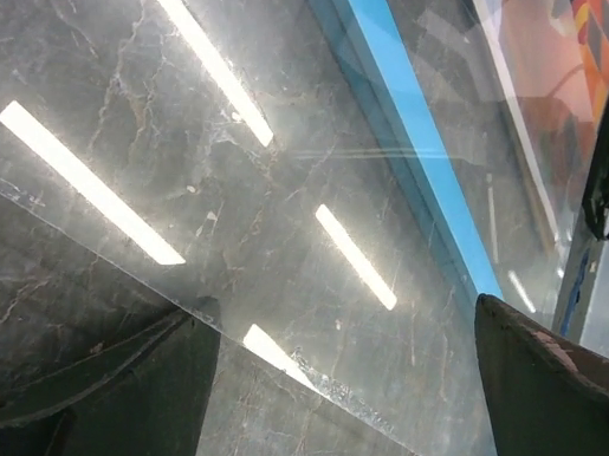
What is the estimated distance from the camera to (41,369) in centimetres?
12.2

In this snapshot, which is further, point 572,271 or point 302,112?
point 572,271

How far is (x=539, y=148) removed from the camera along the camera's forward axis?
0.35 metres

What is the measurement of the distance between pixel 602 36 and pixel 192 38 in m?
0.46

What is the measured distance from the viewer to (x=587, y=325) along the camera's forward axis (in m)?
0.49

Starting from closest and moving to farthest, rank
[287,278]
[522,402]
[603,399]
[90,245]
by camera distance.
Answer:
[603,399] → [522,402] → [90,245] → [287,278]

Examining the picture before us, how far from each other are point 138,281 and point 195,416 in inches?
1.50

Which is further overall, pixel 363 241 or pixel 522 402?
pixel 363 241

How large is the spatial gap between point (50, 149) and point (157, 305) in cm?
4.8

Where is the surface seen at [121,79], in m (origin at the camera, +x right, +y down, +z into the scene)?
(-0.045, -0.037, 0.132)

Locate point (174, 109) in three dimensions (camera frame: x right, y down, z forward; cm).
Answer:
(-3.5, -3.2, 14.3)

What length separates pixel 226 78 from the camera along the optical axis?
0.510 feet

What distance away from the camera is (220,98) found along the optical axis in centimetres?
15.5

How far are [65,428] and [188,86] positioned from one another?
10.1 cm

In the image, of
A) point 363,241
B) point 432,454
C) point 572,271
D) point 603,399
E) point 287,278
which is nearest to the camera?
point 603,399

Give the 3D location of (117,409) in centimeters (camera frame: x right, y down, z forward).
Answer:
(-3.0, 3.0, 8.6)

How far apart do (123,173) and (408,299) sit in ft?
0.49

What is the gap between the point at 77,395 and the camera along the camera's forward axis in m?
0.08

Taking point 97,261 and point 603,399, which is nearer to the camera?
point 603,399

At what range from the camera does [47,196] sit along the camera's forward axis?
0.12 m

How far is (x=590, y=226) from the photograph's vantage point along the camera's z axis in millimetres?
473

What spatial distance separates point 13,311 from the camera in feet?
0.38

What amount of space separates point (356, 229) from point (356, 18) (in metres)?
0.08
